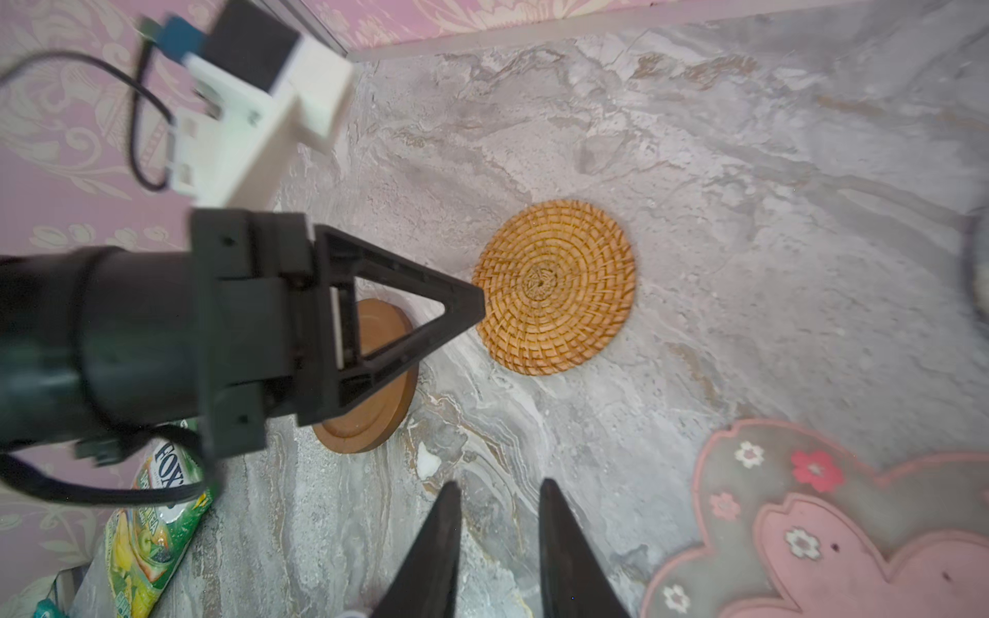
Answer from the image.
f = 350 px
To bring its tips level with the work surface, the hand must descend 4 in.
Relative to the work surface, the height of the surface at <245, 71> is 6 in.
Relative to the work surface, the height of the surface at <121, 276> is 6 in.
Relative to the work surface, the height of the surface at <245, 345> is 6 in.
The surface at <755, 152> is 0 in above the work surface.
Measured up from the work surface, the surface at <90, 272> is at 7 in.
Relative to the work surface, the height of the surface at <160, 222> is 3 in.
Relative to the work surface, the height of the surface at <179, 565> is 0 in.
